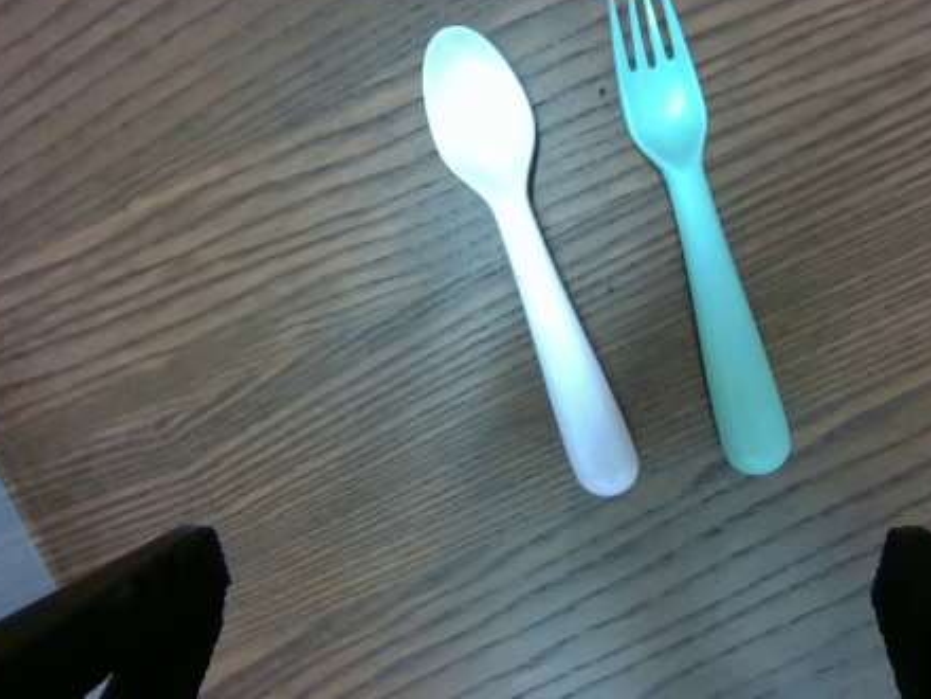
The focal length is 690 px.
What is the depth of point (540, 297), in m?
0.224
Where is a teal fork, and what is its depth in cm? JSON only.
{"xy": [656, 83], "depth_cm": 21.6}
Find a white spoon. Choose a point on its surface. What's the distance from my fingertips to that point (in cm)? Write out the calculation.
Where the fingertips would meet: at (538, 567), depth ≈ 9.5 cm
White spoon: at (483, 126), depth ≈ 21.8 cm
Ahead = object depth - fingertip depth = 21.8 - 9.5 = 12.3 cm
Right of the fingertips ≈ -1.8 cm
Down from the fingertips ≈ -9.5 cm
Total distance = √(ahead² + right² + down²) = √(12.3² + (-1.8)² + (-9.5)²) = 15.6 cm
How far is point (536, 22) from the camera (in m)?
0.223
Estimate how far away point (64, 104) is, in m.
0.238
